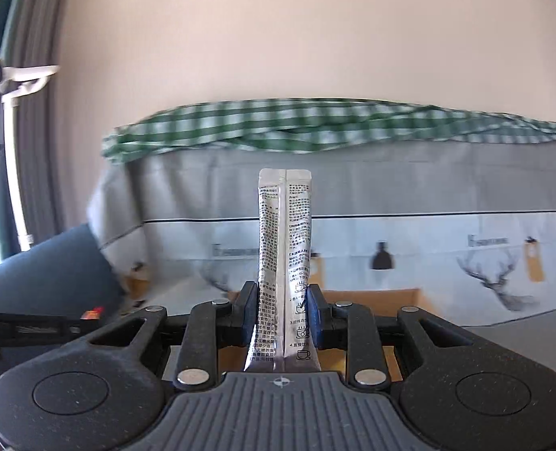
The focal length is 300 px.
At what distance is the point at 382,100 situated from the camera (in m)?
0.732

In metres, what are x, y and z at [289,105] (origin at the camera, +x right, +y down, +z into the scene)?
(0.027, -0.292, 0.689)

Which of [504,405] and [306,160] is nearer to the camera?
[504,405]

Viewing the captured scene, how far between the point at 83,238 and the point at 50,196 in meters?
0.515

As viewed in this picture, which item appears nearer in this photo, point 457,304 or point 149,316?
point 149,316

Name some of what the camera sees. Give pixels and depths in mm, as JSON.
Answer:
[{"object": "long silver foil stick pack", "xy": [284, 272], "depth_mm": 122}, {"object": "green checked cloth", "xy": [326, 123], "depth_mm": 656}]

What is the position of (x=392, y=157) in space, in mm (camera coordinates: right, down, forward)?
(268, -160, 655)

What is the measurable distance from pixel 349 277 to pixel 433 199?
10.82 inches

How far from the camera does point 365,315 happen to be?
0.088 metres

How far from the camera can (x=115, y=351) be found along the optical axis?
62mm

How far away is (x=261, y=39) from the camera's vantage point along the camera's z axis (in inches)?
29.63

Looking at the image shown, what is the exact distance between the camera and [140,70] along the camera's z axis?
79.8 cm

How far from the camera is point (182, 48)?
77.5 cm

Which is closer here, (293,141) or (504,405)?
(504,405)

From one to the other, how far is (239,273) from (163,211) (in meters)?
0.227

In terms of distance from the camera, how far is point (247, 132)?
2.130ft

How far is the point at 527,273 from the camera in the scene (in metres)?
0.568

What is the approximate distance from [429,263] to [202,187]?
559mm
